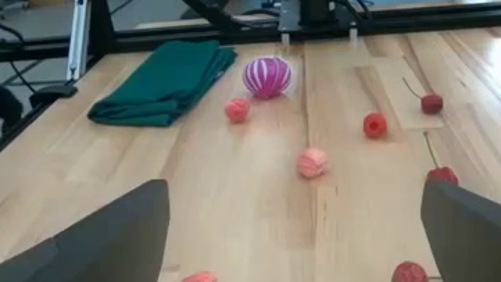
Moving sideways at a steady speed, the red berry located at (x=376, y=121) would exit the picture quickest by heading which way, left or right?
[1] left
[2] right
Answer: [2]
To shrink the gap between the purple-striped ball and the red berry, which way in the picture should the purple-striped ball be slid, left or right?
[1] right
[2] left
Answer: [1]
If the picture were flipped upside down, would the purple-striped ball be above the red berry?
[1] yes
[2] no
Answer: [2]
